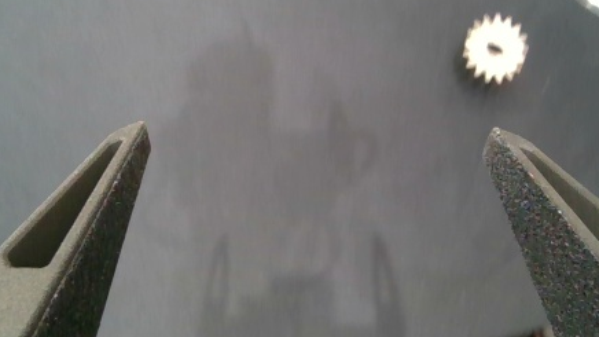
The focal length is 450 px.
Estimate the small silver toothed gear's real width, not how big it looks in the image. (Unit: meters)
0.041 metres
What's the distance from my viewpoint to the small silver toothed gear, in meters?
0.308 metres
